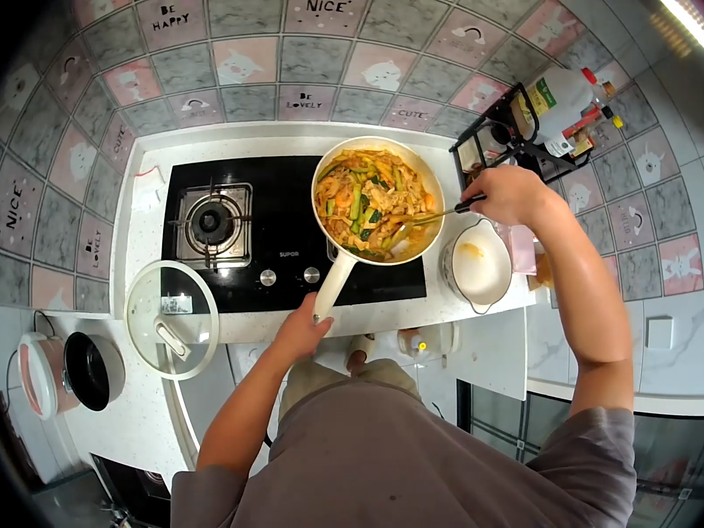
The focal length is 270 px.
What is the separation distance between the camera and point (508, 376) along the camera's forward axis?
36.19 inches

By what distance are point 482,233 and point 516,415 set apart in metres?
1.515

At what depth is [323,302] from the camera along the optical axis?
508mm

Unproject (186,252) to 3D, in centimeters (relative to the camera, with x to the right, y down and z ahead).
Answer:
(-42.4, -3.0, 59.9)

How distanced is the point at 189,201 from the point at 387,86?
589 millimetres

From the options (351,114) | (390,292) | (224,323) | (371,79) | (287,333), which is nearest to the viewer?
(287,333)

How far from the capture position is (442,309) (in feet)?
2.401

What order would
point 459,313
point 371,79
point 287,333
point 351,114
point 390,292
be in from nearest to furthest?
point 287,333, point 371,79, point 351,114, point 459,313, point 390,292

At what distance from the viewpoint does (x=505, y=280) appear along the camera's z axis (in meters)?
0.717

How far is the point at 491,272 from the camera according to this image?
2.447 feet

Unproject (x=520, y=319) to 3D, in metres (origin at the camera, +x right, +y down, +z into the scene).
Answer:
(0.643, 0.216, 0.877)

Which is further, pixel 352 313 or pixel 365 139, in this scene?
pixel 352 313

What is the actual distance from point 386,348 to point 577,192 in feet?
4.168

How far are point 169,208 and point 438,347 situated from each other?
1261 millimetres

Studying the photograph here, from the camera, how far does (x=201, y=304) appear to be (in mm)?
584

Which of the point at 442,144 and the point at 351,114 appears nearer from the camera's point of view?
the point at 351,114

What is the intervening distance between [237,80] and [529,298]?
44.57 inches

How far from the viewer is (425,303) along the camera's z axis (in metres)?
0.721

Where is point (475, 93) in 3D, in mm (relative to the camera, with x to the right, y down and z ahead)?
(319, -455, 558)

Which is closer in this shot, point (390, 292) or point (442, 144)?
point (442, 144)

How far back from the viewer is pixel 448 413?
1.470m

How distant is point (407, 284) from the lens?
5.923 feet

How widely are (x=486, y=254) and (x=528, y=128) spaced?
402mm
